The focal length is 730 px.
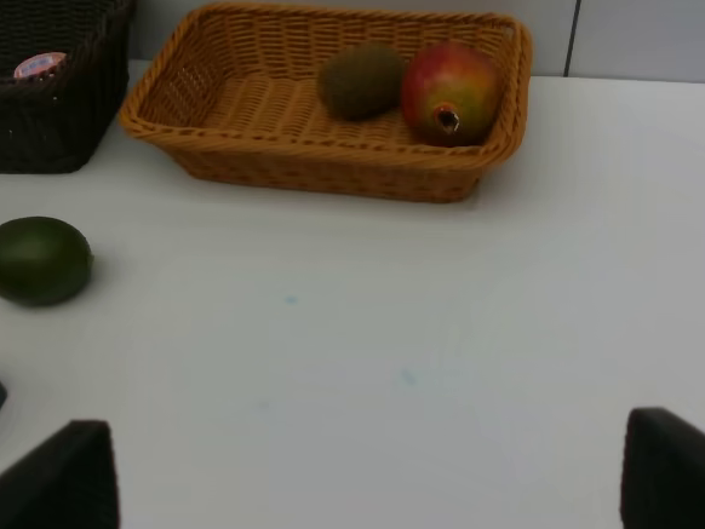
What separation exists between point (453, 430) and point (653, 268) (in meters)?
0.19

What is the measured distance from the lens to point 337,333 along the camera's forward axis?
0.48 metres

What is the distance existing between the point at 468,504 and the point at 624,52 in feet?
1.47

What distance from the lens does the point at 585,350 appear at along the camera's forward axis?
1.493 ft

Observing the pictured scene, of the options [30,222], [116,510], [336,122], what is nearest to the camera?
[116,510]

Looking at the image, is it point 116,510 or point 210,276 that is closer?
point 116,510

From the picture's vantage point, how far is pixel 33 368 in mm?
478

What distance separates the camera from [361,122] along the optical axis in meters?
0.63

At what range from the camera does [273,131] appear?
63.4cm

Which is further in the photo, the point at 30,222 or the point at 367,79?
the point at 367,79

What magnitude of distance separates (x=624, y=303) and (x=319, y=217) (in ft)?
0.74

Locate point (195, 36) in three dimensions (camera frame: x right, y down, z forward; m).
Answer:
(-0.137, -0.199, 0.641)

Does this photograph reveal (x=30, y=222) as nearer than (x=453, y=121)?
Yes

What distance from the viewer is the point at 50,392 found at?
46.3 centimetres

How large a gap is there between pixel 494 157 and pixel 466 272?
0.08 meters

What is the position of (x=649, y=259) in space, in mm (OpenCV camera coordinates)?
(202, -3, 502)

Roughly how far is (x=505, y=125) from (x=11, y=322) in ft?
1.23

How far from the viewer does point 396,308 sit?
49.0cm

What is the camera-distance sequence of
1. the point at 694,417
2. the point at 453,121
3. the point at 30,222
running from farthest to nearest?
the point at 453,121 → the point at 30,222 → the point at 694,417

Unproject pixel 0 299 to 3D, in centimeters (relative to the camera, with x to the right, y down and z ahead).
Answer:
(-25.2, 2.5, 52.4)

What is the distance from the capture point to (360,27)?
0.65 m

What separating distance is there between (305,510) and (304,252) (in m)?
0.20

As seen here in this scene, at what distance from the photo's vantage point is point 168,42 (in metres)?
0.61
